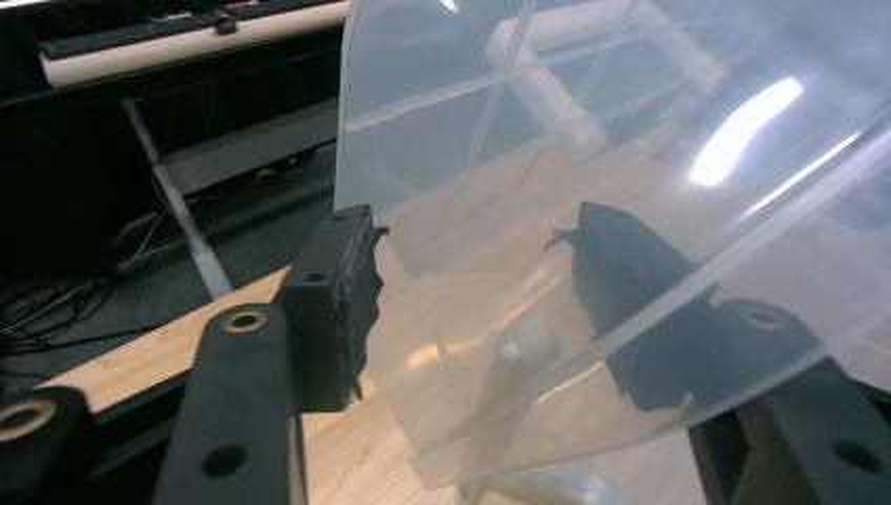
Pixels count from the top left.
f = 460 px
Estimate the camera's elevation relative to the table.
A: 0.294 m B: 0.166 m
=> A
